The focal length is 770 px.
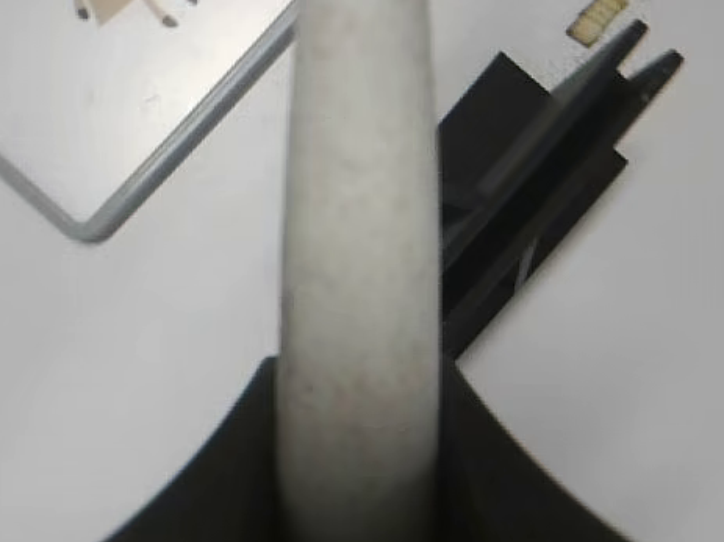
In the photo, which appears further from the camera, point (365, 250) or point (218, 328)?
point (218, 328)

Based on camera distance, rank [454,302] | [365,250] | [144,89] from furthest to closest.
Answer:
1. [144,89]
2. [454,302]
3. [365,250]

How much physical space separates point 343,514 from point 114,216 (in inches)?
11.53

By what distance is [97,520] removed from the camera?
366 mm

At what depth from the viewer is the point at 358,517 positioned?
90mm

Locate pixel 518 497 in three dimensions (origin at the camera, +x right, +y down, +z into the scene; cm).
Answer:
(1.6, 2.3, 7.9)

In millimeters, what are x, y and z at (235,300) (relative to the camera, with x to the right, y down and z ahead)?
(-60, 14, 363)

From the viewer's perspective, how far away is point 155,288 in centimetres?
36.2

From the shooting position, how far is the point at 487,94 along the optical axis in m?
0.36

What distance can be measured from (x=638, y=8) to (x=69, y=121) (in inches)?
10.60

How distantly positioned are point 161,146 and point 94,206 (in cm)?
4.2

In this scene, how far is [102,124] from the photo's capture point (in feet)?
1.16

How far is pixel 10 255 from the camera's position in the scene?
36.1 centimetres

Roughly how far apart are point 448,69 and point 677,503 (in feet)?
0.76

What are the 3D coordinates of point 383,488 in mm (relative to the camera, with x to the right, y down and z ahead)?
(3, 25, 90)

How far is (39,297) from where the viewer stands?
36.2 centimetres

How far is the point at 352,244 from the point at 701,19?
13.12 inches

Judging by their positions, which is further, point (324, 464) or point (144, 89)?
point (144, 89)

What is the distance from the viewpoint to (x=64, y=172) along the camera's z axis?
355 millimetres

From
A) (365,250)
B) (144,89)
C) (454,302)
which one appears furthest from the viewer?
(144,89)

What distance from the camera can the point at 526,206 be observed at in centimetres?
24.0

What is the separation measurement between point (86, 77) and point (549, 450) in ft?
0.91

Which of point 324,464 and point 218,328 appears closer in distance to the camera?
point 324,464
